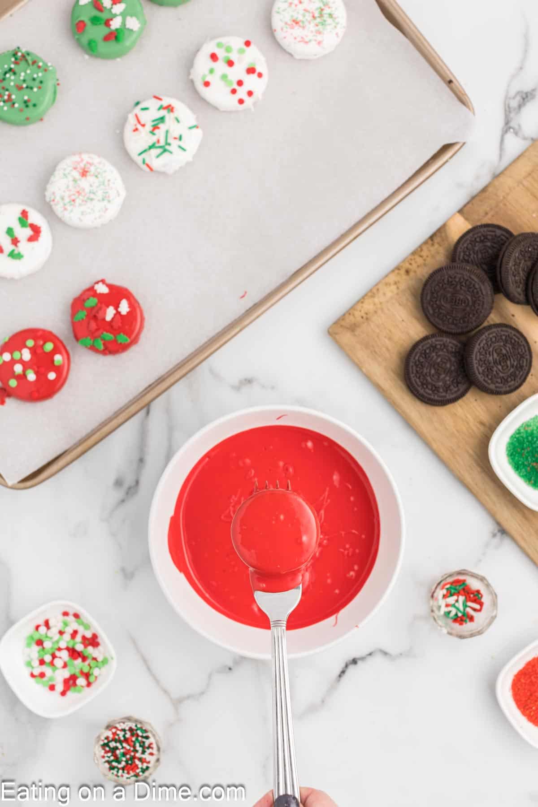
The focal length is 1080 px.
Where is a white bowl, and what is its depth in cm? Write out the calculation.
Position in the image: (261, 636)
Edge pixels: (149, 551), (401, 520)
Apparent size = sqrt((401 - 149)^2 + (551 - 520)^2) = 254 px
True size ≈ 15.4 cm
Distance from the camera = focal length * true size / apparent size = 1080 * 15.4 / 254 = 65.5 cm
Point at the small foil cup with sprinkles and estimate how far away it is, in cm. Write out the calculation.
Position in the image: (463, 604)
Edge pixels: (449, 574), (478, 635)
Apparent size = sqrt((478 - 449)^2 + (635 - 574)^2) = 68 px
True size ≈ 4.4 cm
Distance from the camera = focal length * true size / apparent size = 1080 * 4.4 / 68 = 69.9 cm
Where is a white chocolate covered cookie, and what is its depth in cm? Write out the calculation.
Position in the image: (85, 190)
Edge pixels: (48, 181), (123, 201)
Apparent size = sqrt((123 - 48)^2 + (201 - 181)^2) = 78 px
True size ≈ 4.7 cm
Distance from the camera = focal length * true size / apparent size = 1080 * 4.7 / 78 = 65.1 cm
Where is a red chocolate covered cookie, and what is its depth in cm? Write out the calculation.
Position in the image: (106, 318)
Edge pixels: (79, 294), (136, 343)
Apparent size = sqrt((136 - 79)^2 + (343 - 294)^2) = 75 px
True size ≈ 4.5 cm
Distance from the camera = focal length * true size / apparent size = 1080 * 4.5 / 75 = 64.8 cm
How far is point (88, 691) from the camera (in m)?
0.679
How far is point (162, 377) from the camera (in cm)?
67.2
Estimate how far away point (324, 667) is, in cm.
69.5
